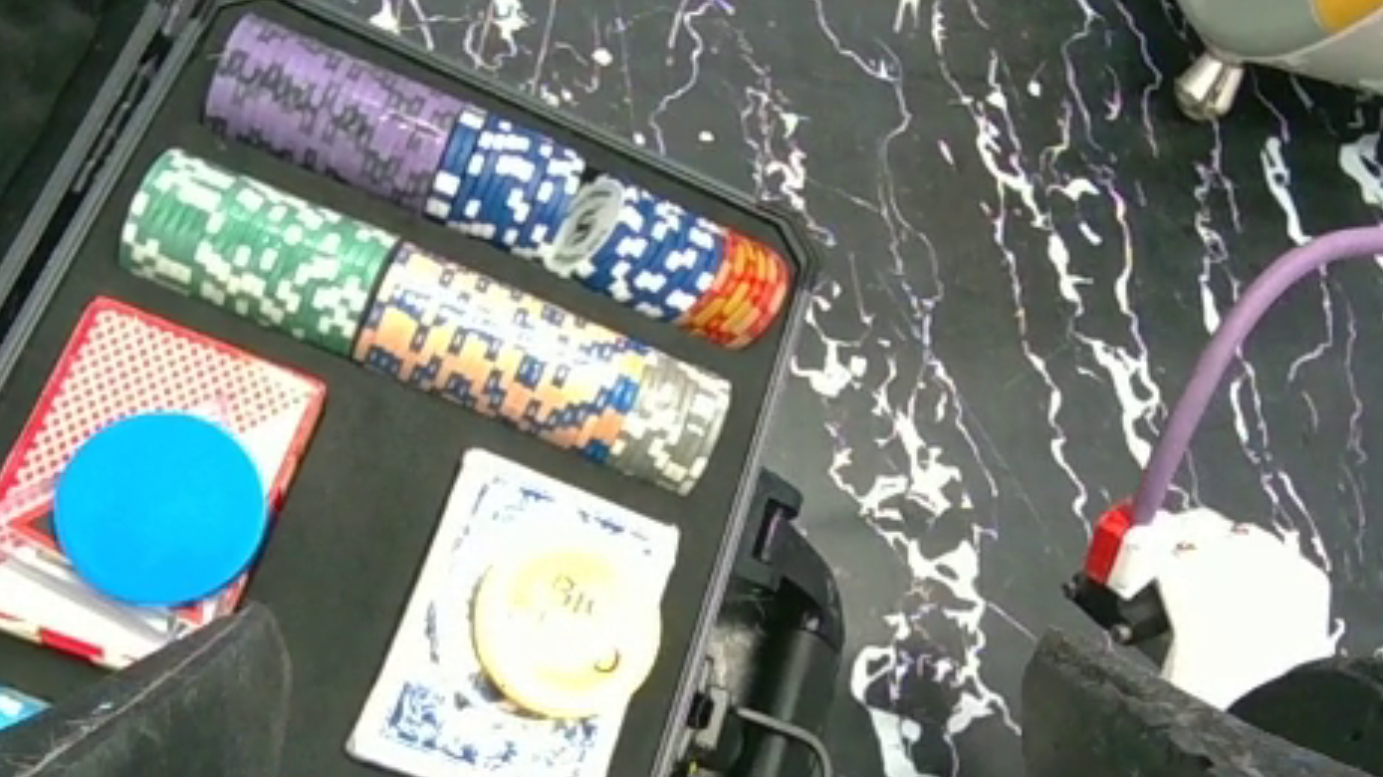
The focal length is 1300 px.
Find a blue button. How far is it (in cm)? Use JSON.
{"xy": [156, 506], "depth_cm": 31.5}
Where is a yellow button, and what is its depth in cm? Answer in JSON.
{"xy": [569, 620], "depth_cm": 34.1}
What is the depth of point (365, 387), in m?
0.364
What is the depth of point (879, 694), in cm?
44.3
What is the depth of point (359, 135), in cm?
37.2
